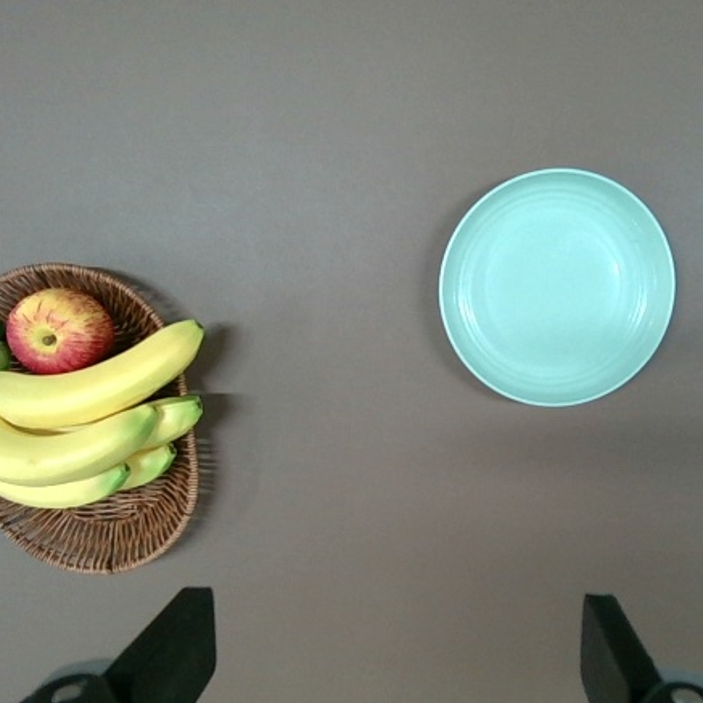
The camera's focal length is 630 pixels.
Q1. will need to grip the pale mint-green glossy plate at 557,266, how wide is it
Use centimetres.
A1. 19.8cm

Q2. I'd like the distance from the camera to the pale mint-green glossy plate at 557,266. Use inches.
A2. 21.3in

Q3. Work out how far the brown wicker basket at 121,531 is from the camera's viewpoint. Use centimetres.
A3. 58.1cm

